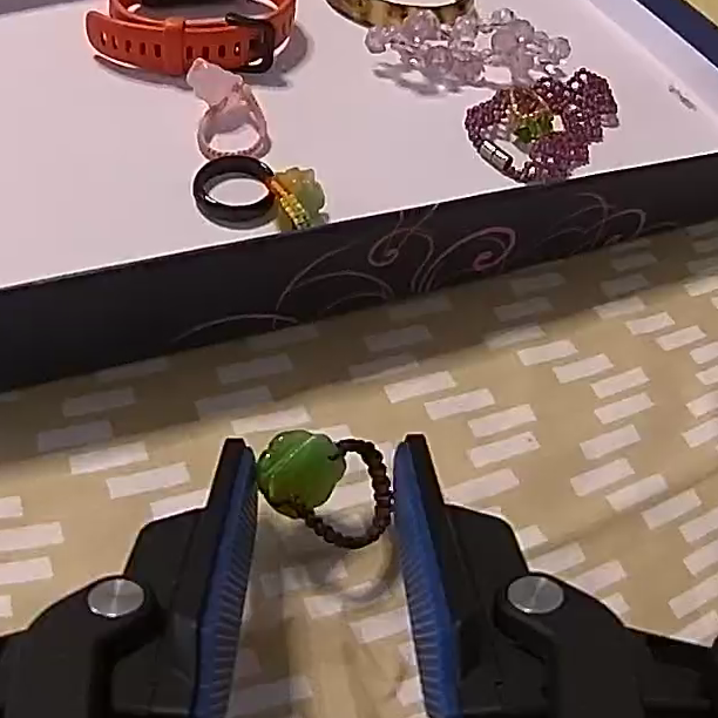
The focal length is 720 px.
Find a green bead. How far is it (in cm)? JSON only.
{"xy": [297, 475], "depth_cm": 11.9}
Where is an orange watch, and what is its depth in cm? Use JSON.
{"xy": [134, 31], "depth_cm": 21.6}
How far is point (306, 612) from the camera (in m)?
0.122
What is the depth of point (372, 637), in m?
0.120
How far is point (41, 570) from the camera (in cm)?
12.1
